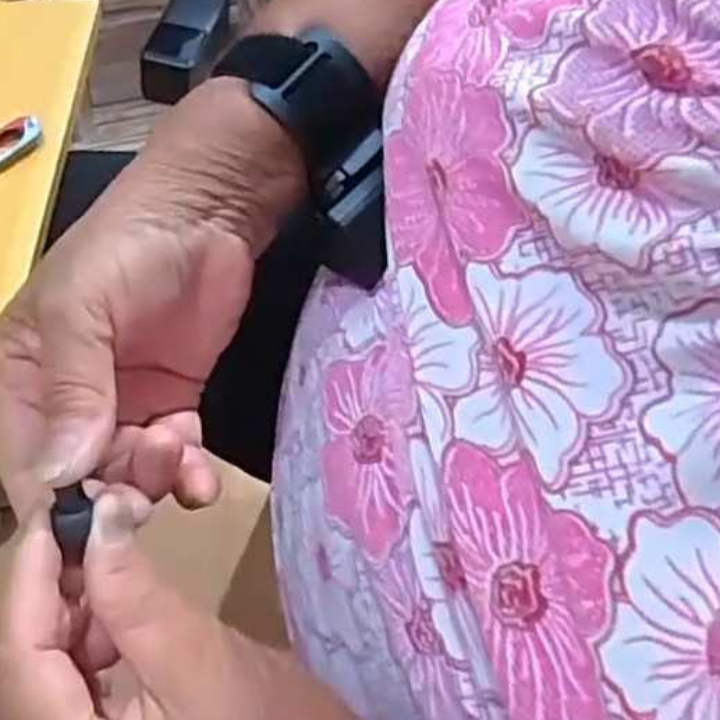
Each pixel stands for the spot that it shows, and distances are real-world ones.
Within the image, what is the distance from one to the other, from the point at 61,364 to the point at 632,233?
0.164m

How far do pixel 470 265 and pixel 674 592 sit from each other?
0.078 metres

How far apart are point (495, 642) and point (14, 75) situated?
0.384 metres

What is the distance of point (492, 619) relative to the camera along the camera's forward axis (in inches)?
8.61

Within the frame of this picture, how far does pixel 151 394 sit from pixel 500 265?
15.2cm

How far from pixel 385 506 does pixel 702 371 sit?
0.119 metres

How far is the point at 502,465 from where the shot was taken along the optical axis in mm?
225

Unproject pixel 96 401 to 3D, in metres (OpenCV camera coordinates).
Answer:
(-0.080, 0.013, 0.268)

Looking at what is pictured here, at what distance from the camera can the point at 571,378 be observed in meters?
0.210

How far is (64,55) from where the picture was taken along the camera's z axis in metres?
0.459

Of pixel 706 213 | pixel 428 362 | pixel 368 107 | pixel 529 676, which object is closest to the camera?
pixel 706 213

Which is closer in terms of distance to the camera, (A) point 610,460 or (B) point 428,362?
(A) point 610,460

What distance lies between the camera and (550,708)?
212mm

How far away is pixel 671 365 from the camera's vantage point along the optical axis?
0.646 feet

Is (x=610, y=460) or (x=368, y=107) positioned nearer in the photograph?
(x=610, y=460)

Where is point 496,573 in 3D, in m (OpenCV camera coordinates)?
(0.028, 0.046, 0.221)

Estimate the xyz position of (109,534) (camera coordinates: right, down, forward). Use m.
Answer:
(-0.075, 0.051, 0.267)

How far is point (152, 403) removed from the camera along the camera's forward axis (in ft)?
1.056

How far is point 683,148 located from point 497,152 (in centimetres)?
4.4

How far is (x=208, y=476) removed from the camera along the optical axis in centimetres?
30.7

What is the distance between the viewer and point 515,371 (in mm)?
214

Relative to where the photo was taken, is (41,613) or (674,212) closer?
(674,212)

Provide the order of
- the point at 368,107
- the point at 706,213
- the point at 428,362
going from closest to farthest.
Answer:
the point at 706,213 → the point at 428,362 → the point at 368,107
